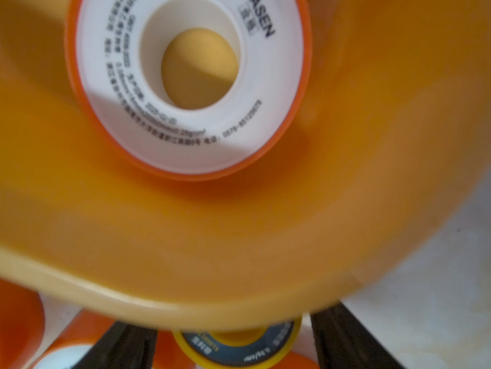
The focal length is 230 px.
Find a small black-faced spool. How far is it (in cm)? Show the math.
Pixel: (239, 349)
Edges: (187, 356), (293, 344)
Apparent size = √((293 − 187)² + (356 − 344)²) = 107 px
Actual size ≈ 4.5 cm
Depth = focal length × actual size ÷ apparent size = 230 × 4.5 ÷ 107 = 9.7 cm
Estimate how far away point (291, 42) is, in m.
0.072
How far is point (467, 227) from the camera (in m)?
0.107
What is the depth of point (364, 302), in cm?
11.4
